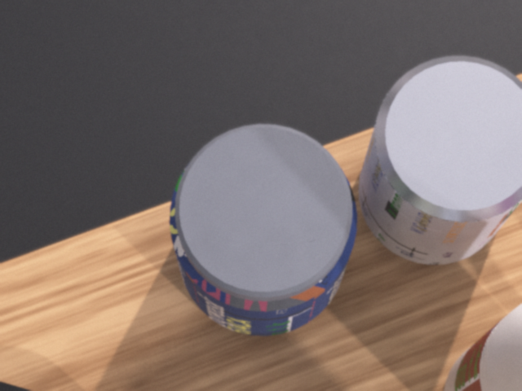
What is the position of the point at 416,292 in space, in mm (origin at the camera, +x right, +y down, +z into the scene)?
(76, 48, 721)

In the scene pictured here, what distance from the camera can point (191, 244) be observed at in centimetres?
61.7

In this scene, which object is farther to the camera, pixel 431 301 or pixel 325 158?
pixel 431 301

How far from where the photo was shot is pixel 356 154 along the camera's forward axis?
2.416ft

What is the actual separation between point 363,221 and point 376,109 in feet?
2.33

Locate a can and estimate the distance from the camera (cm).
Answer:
(444,160), 62.2 cm

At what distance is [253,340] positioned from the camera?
0.71 metres

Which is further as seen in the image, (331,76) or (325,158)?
(331,76)

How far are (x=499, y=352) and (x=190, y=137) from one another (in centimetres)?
87.9

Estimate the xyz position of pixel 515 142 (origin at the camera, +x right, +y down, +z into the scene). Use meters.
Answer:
(0.108, -0.023, 0.624)

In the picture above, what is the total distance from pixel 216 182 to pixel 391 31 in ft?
2.80

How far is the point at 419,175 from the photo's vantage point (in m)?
0.62

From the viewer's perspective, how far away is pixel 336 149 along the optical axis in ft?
2.42

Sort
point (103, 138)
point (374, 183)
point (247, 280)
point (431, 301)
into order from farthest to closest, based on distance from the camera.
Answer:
point (103, 138)
point (431, 301)
point (374, 183)
point (247, 280)

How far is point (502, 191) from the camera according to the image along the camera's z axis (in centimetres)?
61.9

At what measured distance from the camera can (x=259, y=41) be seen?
144.6cm

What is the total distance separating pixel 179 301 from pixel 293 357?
62mm

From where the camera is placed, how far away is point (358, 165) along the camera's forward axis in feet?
2.41
